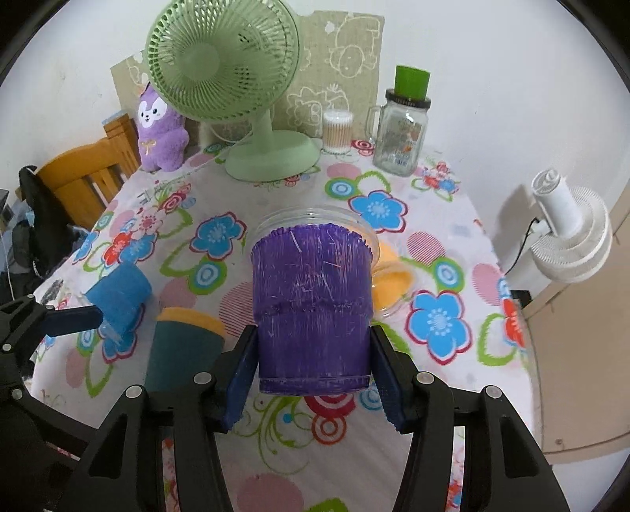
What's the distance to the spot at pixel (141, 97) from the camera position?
Estimated at 308 mm.

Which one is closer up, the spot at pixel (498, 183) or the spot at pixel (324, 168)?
It looks like the spot at pixel (324, 168) is nearer.

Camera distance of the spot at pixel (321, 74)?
346 mm from the camera.

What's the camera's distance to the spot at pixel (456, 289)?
I'd estimate 246 mm.

